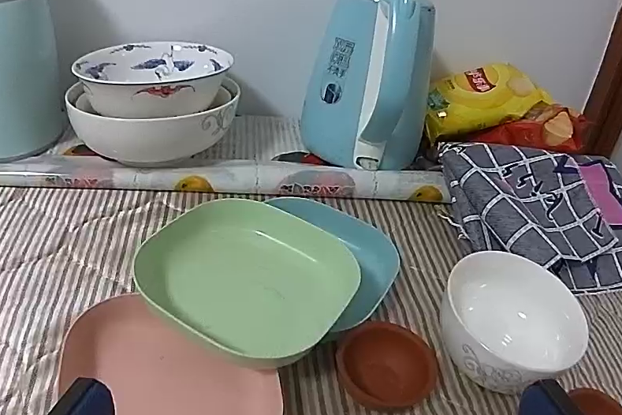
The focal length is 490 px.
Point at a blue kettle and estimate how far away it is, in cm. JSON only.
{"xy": [397, 22], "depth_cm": 41.2}
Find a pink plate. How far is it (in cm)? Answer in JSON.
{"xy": [191, 413], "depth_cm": 29.4}
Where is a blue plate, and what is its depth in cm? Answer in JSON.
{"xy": [371, 246], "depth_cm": 42.6}
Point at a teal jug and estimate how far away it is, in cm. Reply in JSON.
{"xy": [8, 54], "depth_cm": 40.5}
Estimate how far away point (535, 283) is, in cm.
37.9
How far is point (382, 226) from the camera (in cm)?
48.6
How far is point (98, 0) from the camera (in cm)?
50.5
